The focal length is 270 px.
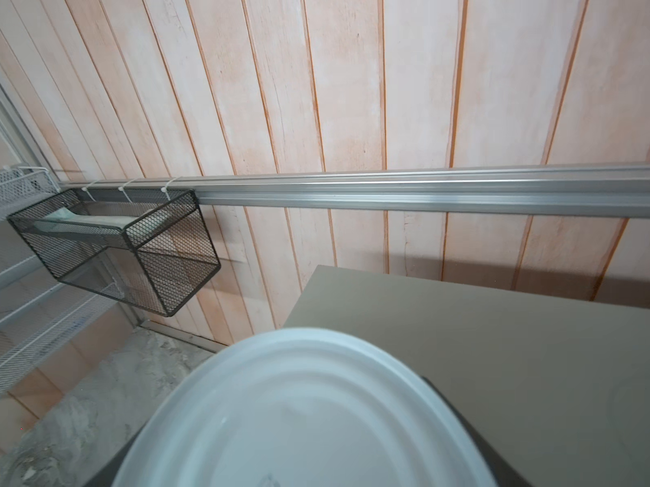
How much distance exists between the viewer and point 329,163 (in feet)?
1.094

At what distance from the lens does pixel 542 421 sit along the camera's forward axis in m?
0.123

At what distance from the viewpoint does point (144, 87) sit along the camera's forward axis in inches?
14.39

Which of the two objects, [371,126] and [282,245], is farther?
[282,245]

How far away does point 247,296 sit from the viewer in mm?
533

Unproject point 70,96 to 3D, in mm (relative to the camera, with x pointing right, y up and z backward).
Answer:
(-430, 233, -417)

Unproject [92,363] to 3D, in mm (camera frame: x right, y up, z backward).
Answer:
(-595, -287, -648)

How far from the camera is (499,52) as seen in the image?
235 mm

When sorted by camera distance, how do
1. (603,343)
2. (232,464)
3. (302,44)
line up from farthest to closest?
(302,44) > (603,343) > (232,464)

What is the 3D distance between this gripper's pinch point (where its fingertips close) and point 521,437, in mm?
96

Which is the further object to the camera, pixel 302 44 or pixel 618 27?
pixel 302 44

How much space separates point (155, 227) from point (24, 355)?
1.468 ft

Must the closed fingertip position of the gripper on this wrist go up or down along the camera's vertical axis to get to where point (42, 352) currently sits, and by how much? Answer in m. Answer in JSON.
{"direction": "down", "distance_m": 0.154}

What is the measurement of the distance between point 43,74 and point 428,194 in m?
0.632

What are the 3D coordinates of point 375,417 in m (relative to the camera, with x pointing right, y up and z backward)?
(0.012, -0.040, -0.068)

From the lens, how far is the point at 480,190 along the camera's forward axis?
25.9 centimetres

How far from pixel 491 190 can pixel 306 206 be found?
18.8 cm

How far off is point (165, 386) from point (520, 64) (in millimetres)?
728

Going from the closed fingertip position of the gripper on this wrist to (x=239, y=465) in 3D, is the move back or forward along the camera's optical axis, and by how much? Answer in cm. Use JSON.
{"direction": "back", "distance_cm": 3.4}

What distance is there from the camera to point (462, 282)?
35.1cm

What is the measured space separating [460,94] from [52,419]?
87.5cm

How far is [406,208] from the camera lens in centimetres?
28.8

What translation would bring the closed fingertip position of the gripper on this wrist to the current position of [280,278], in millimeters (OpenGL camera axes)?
(-71, -8, -376)

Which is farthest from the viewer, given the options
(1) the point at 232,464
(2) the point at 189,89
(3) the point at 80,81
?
(3) the point at 80,81

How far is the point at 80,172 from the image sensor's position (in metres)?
0.513

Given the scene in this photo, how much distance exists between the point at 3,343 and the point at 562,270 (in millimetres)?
887
